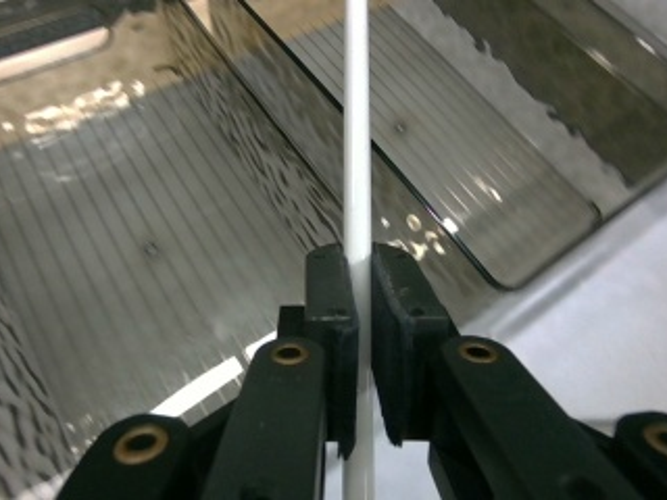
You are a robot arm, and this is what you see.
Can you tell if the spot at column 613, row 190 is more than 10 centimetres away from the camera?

Yep

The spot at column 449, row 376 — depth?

7 centimetres

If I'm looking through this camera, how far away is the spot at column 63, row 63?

27 centimetres

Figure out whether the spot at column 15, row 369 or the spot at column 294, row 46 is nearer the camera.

The spot at column 15, row 369

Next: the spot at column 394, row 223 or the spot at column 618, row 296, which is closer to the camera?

The spot at column 394, row 223

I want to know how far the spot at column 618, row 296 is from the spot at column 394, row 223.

16 centimetres

